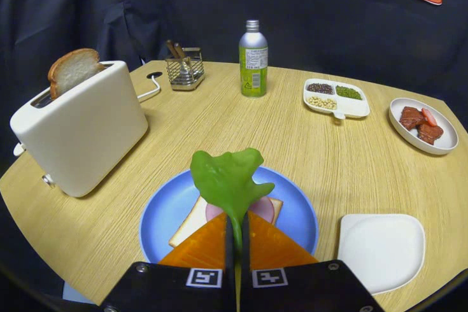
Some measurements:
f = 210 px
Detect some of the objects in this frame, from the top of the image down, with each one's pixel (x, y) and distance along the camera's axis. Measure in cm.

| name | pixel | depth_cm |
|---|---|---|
| green aluminum bottle | [253, 45] | 40.3 |
| white bread slice | [75, 67] | 21.7 |
| metal wire basket | [186, 73] | 51.1 |
| white divided tray | [346, 107] | 41.4 |
| brown meat piece | [411, 118] | 35.1 |
| white toaster | [78, 137] | 22.6 |
| blue plate | [165, 211] | 22.9 |
| white bread slice | [196, 218] | 21.5 |

